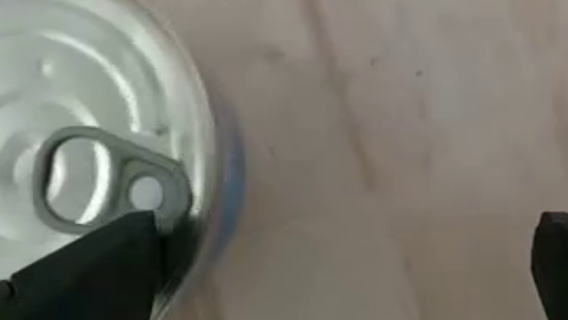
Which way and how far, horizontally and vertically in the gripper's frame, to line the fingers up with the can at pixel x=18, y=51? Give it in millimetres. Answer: left 60 millimetres, then up 34 millimetres
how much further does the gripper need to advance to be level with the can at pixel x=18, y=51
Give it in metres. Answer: about 0.006 metres
